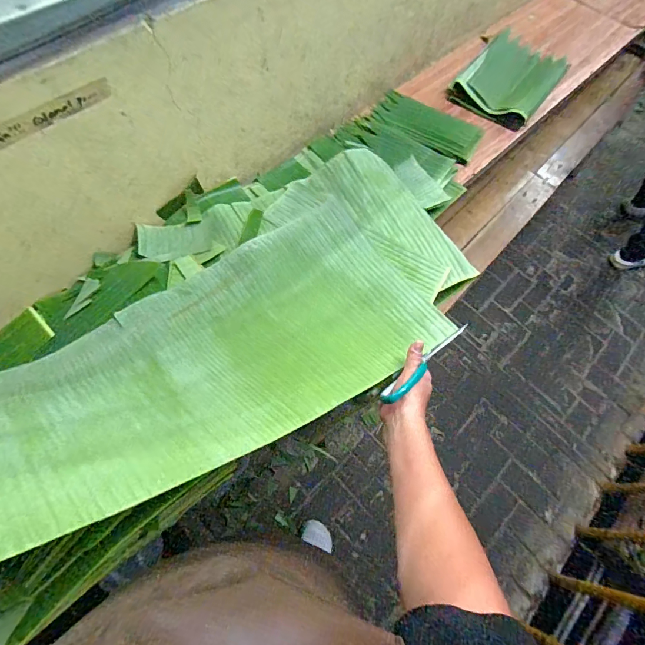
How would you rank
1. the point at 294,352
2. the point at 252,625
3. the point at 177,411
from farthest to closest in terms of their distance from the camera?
the point at 294,352
the point at 177,411
the point at 252,625

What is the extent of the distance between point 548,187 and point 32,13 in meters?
1.370

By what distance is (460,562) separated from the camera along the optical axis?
0.367 metres

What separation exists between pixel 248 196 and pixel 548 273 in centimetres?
137.2

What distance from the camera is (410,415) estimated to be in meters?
0.493

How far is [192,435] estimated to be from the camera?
430 mm

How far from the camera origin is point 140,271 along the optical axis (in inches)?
25.00

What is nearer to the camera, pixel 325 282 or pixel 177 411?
pixel 177 411

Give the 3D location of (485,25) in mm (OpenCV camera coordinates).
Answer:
(439, -799, 1017)

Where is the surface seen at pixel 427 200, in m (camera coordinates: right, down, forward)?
(0.216, -0.250, 0.779)

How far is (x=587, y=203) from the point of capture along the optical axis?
1716 mm

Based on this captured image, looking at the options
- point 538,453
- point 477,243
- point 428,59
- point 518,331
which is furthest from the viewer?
point 518,331

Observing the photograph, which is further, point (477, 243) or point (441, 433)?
point (441, 433)

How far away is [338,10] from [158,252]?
0.515m

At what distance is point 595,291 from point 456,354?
0.698 metres

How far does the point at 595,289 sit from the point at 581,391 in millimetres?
453

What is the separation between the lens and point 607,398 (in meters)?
1.424

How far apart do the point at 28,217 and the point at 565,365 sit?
1.741 meters

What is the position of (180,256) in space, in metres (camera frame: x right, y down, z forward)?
(-0.249, -0.115, 0.664)

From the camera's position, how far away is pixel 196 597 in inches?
9.66

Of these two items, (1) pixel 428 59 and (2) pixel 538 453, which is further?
(2) pixel 538 453

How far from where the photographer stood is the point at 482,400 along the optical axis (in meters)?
1.411

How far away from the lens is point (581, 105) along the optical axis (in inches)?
52.97
